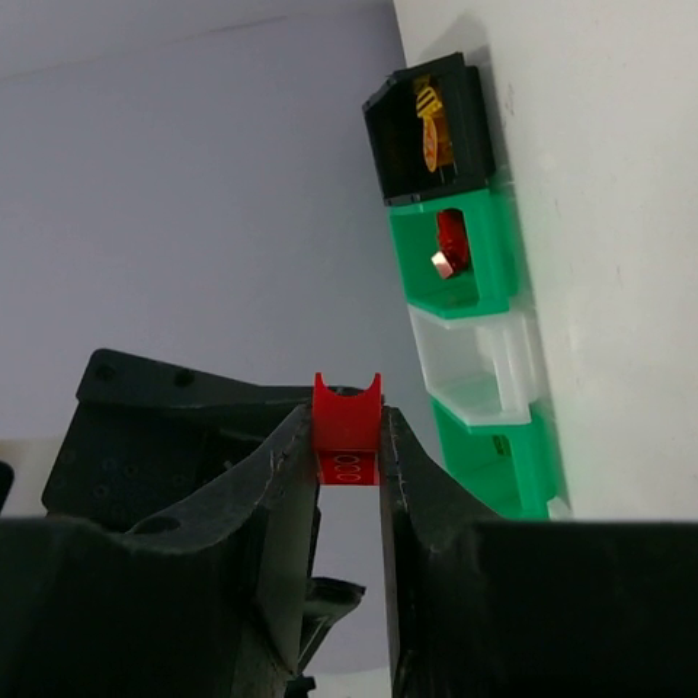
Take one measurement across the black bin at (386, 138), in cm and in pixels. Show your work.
Physical size ≈ 12.1 cm
Edge pixels: (415, 65), (442, 196)
Apparent size = √((442 - 415)² + (196 - 65)²) = 134 px
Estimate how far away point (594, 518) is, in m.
0.569
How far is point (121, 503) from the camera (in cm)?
20.5
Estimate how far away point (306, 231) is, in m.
0.769
